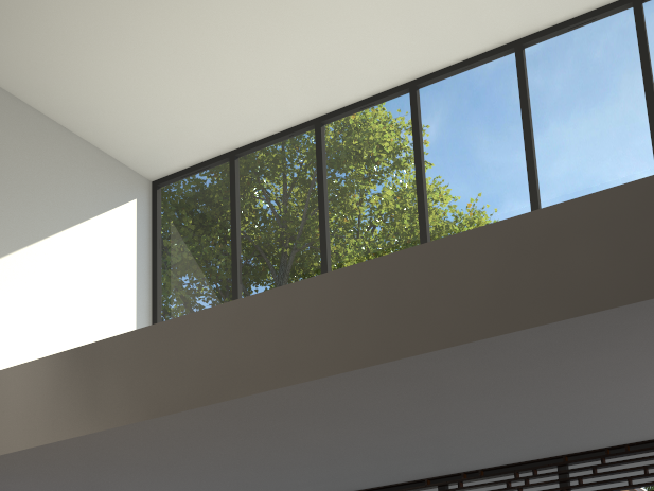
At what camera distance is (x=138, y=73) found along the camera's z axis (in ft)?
24.3

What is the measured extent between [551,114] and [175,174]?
3473 millimetres

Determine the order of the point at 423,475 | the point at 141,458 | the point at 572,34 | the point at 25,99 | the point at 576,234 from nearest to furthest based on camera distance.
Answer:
the point at 576,234, the point at 141,458, the point at 423,475, the point at 572,34, the point at 25,99

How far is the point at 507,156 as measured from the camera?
22.4ft

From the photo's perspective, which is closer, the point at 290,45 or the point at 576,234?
the point at 576,234

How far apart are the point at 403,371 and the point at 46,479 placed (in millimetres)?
2765

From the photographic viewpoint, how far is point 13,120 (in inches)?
297

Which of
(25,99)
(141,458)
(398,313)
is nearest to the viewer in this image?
(398,313)

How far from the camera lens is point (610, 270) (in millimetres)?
3560

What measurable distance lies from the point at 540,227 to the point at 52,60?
463 centimetres

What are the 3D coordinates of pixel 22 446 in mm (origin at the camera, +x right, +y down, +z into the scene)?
(-1654, 1088, 5019)

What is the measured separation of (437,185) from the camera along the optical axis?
7.06 meters

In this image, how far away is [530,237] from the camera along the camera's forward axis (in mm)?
3808

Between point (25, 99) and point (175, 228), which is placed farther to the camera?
point (175, 228)

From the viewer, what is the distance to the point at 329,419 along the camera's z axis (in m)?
4.71

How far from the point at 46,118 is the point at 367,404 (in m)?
4.44

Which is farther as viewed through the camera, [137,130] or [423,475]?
[137,130]

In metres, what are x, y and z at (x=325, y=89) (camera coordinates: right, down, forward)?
(0.01, -1.16, 7.61)

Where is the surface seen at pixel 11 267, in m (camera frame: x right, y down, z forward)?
(-2.28, 0.19, 7.02)

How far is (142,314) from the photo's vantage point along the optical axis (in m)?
8.07

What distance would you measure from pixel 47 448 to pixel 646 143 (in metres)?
4.24

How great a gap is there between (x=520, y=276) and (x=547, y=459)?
2.38 metres

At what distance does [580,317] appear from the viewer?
3565 millimetres
